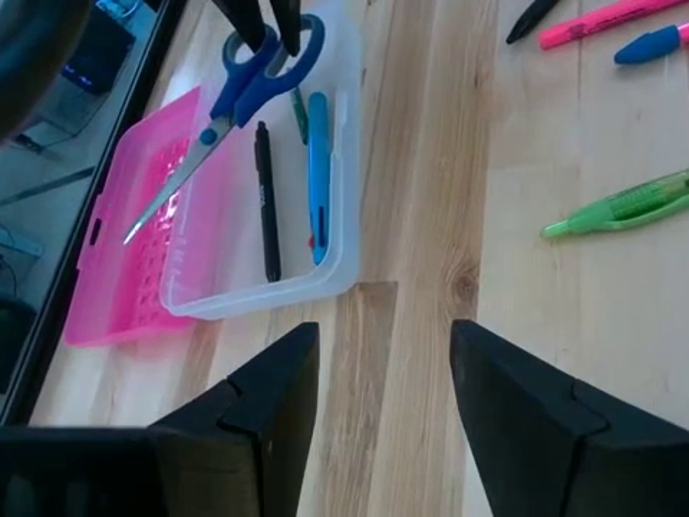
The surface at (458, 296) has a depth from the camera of twenty-two centimetres.
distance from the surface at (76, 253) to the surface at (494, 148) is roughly forty centimetres
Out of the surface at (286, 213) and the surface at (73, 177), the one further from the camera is the surface at (73, 177).
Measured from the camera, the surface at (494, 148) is twenty-four centimetres away.
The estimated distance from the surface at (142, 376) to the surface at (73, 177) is two hundred ninety-eight centimetres.
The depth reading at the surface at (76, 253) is forty-five centimetres.
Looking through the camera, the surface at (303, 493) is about twenty-three centimetres away.
